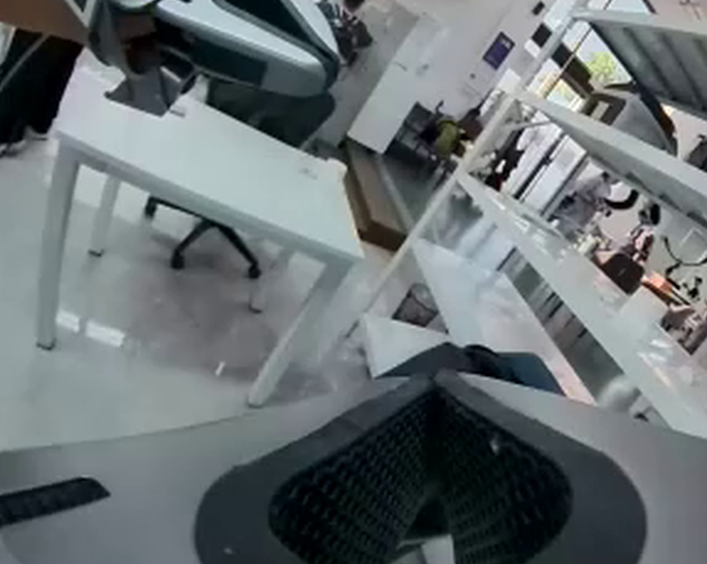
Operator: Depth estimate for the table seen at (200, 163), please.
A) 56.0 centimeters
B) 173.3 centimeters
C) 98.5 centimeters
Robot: C
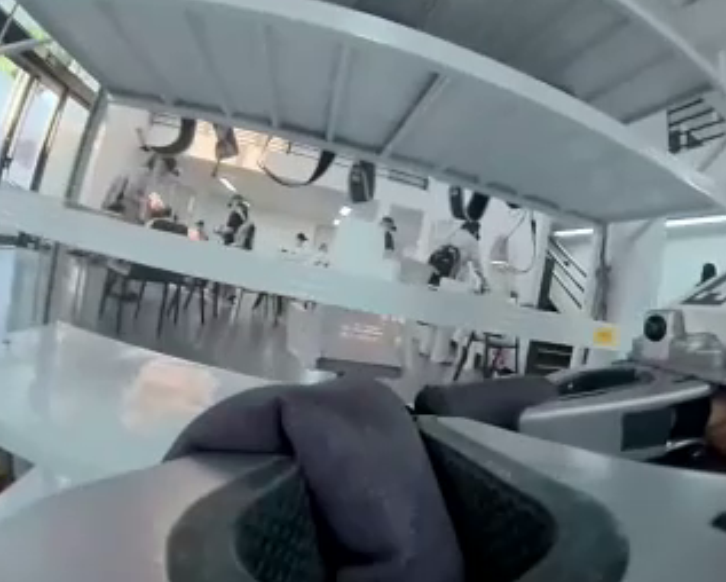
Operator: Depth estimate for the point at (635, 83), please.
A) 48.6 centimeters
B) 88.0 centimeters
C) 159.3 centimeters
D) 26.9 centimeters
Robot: B
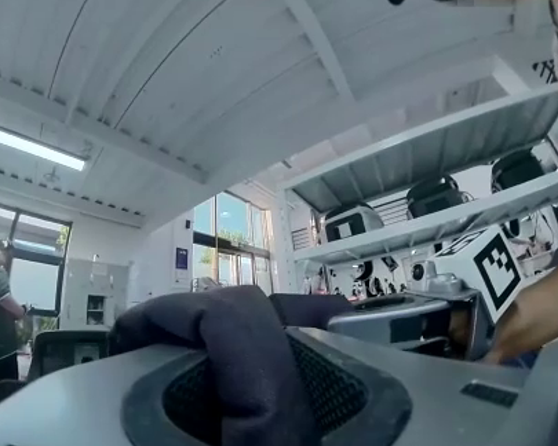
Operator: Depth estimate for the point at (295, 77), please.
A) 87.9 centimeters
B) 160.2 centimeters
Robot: B
